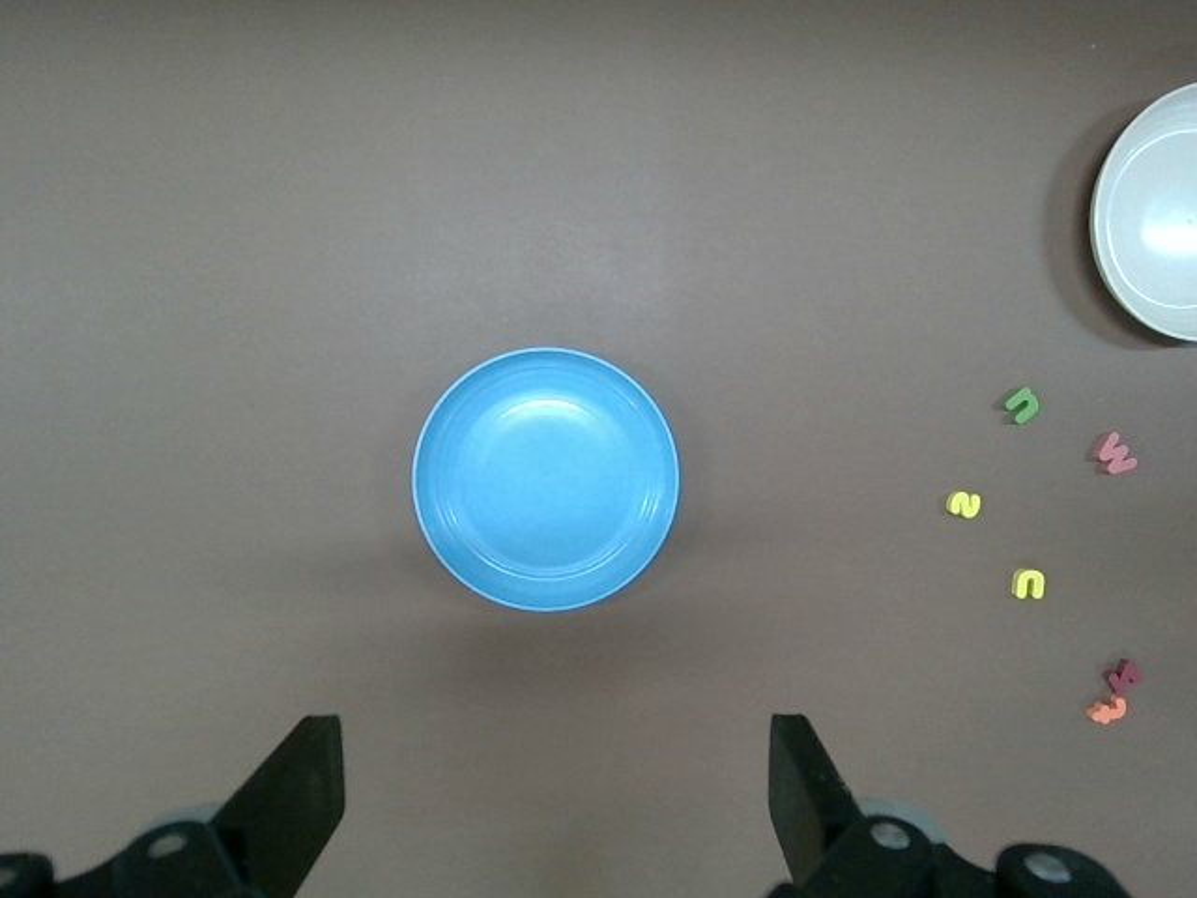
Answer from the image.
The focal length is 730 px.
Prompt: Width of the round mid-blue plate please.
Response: The true width of the round mid-blue plate is 19.6 cm.

